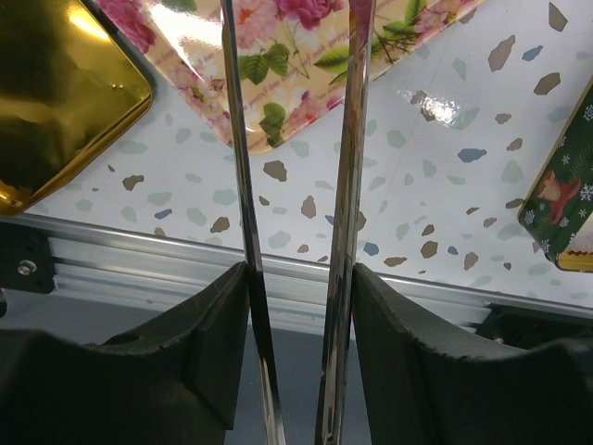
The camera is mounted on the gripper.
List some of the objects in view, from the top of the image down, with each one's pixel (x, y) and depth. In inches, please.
pink floral tray: [294, 54]; 8.6 in
gold metal tray: [69, 90]; 9.1 in
green christmas tin: [557, 210]; 9.7 in

